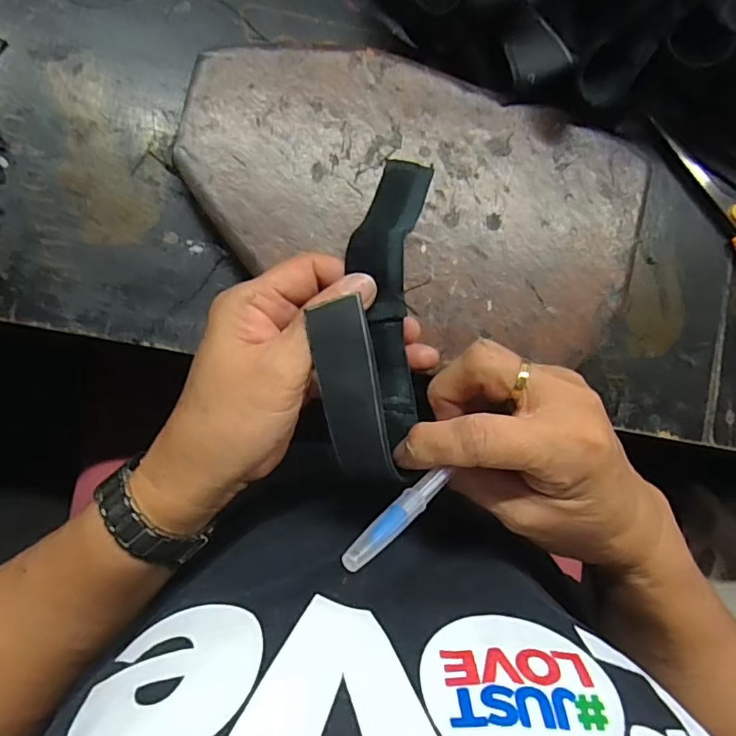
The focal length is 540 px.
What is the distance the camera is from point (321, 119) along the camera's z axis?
298 mm

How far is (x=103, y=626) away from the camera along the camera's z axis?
247mm

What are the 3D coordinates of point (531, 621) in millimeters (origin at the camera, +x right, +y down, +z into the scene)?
(68, 105, 221)

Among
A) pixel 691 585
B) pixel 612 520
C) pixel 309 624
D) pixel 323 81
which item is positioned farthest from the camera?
pixel 323 81

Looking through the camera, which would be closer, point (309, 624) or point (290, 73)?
point (309, 624)

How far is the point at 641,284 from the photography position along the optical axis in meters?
0.354

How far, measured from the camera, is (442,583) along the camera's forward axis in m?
0.235

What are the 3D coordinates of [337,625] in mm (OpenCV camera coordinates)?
(-12, 97, 202)

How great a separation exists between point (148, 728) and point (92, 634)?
10.6cm

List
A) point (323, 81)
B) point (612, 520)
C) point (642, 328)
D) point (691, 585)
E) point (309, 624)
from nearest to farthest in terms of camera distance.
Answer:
point (309, 624), point (612, 520), point (691, 585), point (323, 81), point (642, 328)

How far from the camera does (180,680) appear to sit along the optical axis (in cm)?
17.3

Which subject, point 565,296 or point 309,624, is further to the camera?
point 565,296

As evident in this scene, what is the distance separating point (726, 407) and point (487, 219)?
209mm

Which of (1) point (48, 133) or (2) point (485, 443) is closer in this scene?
(2) point (485, 443)

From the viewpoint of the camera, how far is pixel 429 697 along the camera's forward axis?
7.32 inches

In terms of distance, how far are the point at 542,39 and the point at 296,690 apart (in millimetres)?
344

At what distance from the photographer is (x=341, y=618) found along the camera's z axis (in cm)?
20.6

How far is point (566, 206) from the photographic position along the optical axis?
323 millimetres

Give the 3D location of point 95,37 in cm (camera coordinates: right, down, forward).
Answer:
(-15.1, -18.4, 29.8)

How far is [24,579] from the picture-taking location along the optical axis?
0.800 ft

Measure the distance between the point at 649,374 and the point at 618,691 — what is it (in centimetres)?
21.4

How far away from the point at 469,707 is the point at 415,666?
22mm

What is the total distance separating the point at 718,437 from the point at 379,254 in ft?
0.895
